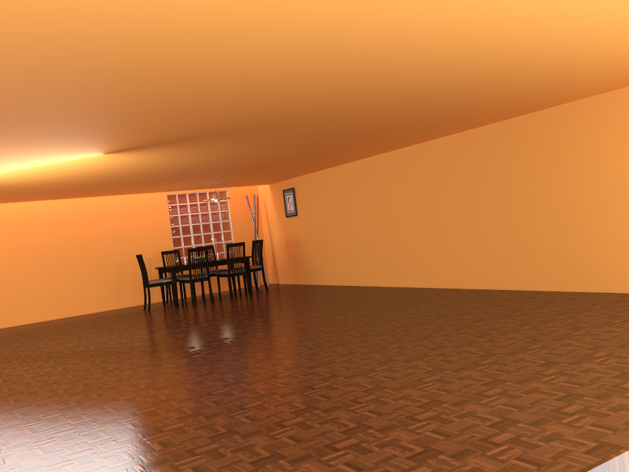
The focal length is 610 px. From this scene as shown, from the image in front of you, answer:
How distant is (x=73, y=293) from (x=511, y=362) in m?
7.38

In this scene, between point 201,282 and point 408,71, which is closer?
point 408,71

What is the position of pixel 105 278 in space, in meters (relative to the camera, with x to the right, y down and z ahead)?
(-3.21, 0.65, 9.29)

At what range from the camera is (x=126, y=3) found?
82.7 inches

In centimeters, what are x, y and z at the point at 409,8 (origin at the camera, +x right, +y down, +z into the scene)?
(39, -94, 250)

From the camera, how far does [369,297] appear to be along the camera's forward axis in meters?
7.06

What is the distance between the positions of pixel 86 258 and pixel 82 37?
7.32 m

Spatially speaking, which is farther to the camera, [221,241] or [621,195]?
[221,241]

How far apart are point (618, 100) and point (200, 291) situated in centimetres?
701

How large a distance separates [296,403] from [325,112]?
2305 millimetres

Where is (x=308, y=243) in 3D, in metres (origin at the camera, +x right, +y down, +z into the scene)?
(-0.10, 0.12, 9.51)

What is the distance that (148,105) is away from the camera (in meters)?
3.64

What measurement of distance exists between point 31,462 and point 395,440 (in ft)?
5.14

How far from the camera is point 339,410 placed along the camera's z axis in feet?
9.32

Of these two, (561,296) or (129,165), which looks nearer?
(561,296)

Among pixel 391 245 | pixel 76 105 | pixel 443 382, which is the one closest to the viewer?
pixel 443 382

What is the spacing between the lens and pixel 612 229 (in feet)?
17.1

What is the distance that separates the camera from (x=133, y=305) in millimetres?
9506

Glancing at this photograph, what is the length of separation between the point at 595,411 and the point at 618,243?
3196 mm

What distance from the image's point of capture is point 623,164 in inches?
200

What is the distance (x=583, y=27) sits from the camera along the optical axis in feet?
10.1

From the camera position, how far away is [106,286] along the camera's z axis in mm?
9297

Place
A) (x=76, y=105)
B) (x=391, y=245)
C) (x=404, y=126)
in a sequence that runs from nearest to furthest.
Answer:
(x=76, y=105), (x=404, y=126), (x=391, y=245)
